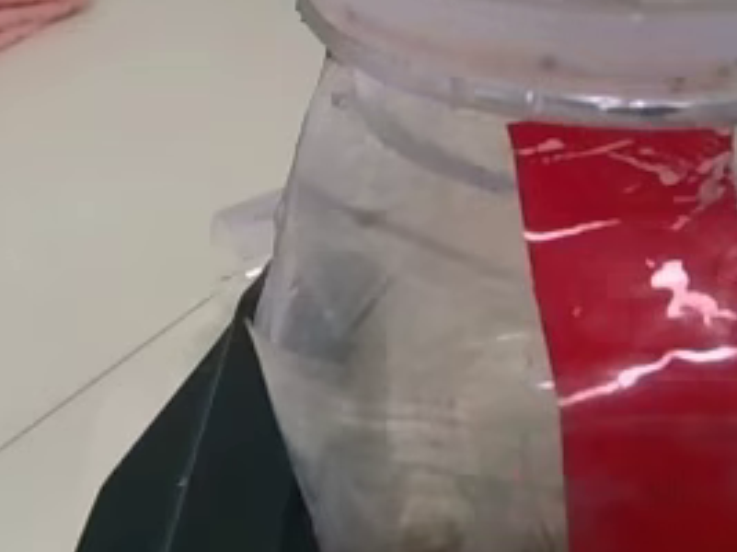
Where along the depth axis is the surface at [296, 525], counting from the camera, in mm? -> The surface at [296, 525] sits about 65mm away.
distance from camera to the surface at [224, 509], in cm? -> I'd estimate 6.6cm.
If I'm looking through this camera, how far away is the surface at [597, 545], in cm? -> Roughly 5.8cm from the viewpoint.
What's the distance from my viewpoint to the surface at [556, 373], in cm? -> Maybe 5.6cm.
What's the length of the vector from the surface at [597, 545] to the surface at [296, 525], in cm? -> Approximately 1.8cm.
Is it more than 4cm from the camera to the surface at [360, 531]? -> yes
